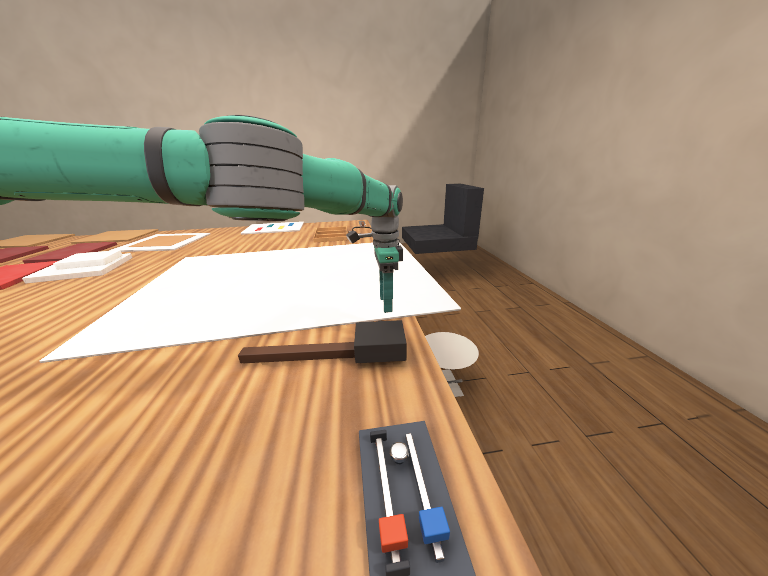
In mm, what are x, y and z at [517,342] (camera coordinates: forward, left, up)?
(2002, -955, -390)

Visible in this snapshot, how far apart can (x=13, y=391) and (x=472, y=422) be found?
1583 millimetres

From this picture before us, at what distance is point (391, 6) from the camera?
3.21 meters

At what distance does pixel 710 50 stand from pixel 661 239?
0.98 m

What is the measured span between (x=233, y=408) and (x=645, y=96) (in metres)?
2.73

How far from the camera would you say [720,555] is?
92.5 cm

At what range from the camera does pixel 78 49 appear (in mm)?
2981

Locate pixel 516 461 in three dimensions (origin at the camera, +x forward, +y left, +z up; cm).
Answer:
(122.7, -58.0, -76.0)

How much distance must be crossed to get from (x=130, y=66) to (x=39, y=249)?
264.7cm

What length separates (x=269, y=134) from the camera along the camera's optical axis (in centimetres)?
28.2

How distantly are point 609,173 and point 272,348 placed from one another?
2554mm

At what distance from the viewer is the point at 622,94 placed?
1914 millimetres

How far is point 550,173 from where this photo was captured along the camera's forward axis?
2629mm

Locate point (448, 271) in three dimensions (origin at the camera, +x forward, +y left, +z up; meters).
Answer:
(3.271, -0.753, 0.193)

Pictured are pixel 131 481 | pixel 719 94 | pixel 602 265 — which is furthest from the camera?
pixel 602 265

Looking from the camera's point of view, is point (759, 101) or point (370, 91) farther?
point (370, 91)

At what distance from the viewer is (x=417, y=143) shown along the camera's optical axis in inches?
151.29

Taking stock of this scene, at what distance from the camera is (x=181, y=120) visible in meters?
3.36

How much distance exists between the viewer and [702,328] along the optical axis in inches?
62.47

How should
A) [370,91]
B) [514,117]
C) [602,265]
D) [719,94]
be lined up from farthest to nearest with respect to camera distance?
[370,91]
[514,117]
[602,265]
[719,94]

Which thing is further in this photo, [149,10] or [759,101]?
[149,10]

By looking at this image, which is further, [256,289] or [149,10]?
[149,10]

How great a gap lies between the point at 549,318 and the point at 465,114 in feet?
9.86
